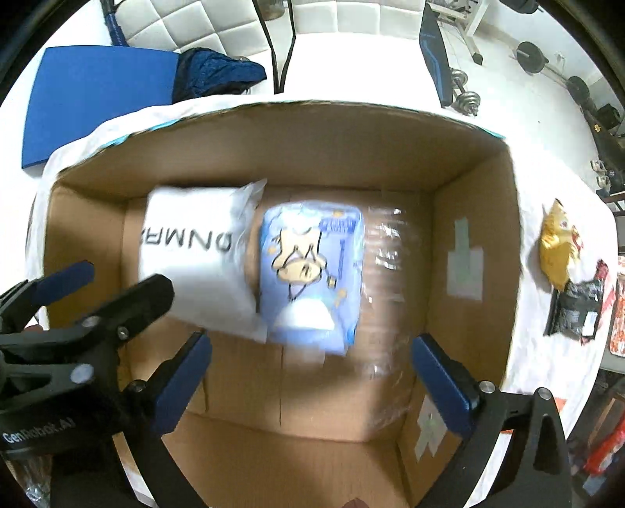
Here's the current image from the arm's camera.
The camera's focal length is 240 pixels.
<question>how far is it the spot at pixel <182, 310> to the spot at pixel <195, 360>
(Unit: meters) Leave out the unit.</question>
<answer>0.09</answer>
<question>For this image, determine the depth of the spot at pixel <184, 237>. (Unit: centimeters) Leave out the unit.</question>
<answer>15</answer>
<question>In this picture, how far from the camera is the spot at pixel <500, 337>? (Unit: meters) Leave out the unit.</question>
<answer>0.09</answer>
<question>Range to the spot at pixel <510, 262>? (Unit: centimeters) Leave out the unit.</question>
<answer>8</answer>
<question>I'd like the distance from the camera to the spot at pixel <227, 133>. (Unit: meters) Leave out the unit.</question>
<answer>0.11</answer>
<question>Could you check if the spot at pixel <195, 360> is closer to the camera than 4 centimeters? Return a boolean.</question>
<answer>False</answer>
